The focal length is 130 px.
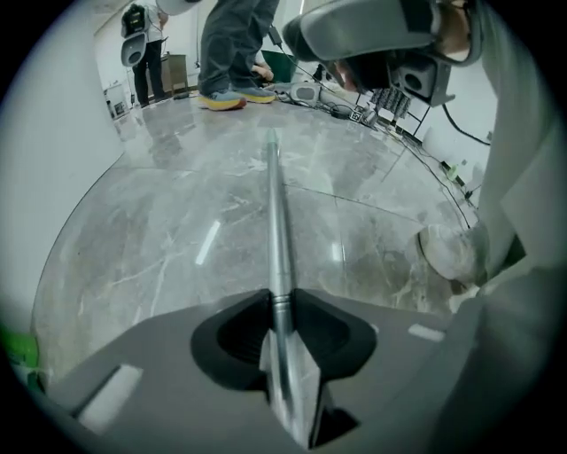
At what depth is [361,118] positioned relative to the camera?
67.5 cm

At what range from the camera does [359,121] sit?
2.293 ft

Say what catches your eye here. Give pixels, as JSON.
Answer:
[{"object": "handle", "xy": [277, 222]}]
